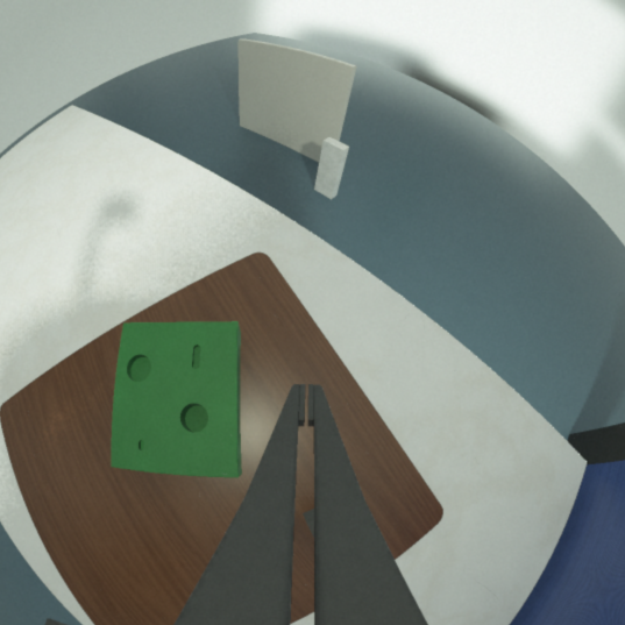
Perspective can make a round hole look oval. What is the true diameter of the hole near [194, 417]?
2.3 cm
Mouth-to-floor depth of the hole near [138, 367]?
0.8 cm
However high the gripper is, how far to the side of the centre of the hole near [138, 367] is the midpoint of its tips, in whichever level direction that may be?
13.5 cm
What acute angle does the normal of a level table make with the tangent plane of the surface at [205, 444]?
90 deg
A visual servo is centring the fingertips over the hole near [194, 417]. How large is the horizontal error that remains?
7.8 cm
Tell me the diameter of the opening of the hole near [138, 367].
2.4 cm
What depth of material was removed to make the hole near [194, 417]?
1.5 cm
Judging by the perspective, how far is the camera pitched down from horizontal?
64 deg
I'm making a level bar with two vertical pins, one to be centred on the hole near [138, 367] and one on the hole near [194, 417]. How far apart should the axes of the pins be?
6.6 cm
